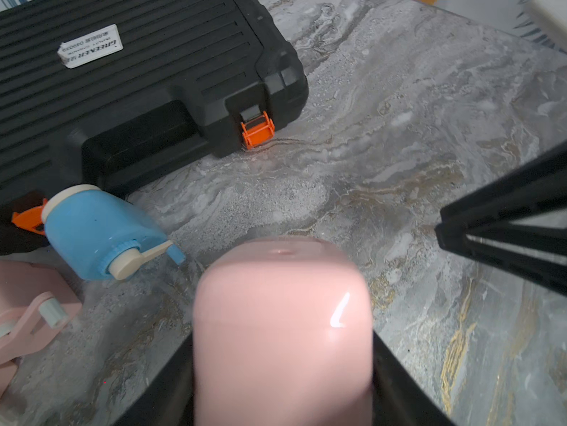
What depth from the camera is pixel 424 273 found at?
25.0 cm

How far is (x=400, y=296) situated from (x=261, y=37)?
0.286m

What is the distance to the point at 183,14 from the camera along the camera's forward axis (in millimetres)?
261

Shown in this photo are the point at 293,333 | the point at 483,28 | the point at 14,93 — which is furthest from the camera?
the point at 483,28

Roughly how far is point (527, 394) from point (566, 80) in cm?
35.4

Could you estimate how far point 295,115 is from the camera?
0.278 metres

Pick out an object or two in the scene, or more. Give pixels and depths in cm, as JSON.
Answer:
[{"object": "blue sharpener", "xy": [94, 236], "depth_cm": 19.2}]

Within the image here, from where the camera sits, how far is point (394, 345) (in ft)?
0.771

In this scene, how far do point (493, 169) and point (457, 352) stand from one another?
191mm

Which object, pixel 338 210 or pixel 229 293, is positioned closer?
pixel 229 293

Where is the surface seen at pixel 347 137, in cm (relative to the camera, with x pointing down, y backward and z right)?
(-8.8, -29.4, 7.9)

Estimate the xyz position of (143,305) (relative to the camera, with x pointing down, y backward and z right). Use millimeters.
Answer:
(88, -255, -144)

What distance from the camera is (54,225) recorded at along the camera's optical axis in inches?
7.65

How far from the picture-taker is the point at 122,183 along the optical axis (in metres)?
0.242

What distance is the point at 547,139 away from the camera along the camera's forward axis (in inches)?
11.08

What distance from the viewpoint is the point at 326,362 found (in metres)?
0.068

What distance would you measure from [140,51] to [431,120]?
34.4 centimetres

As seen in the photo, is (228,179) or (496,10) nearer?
(228,179)
